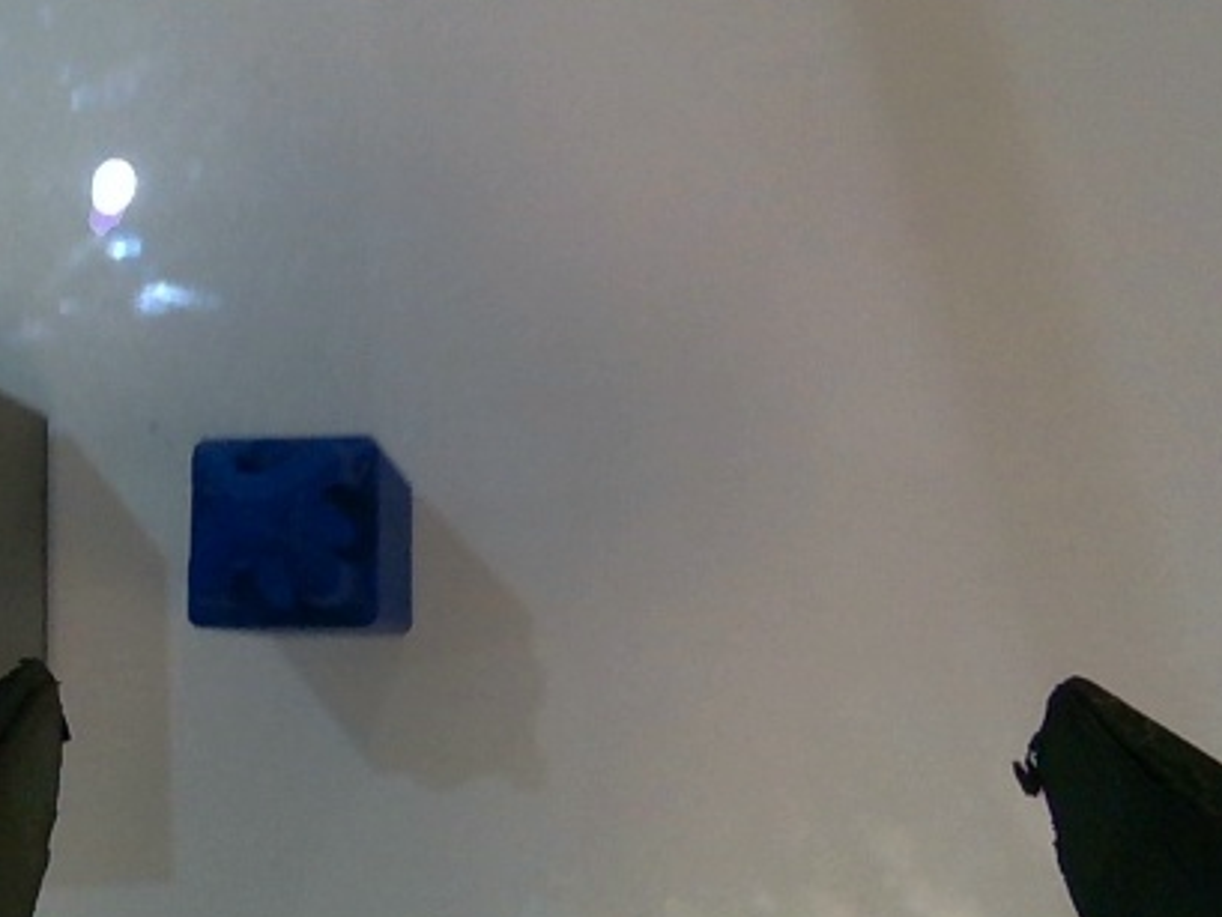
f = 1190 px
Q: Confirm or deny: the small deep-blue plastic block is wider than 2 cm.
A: Yes.
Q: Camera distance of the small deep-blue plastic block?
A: Approximately 27.8 cm.
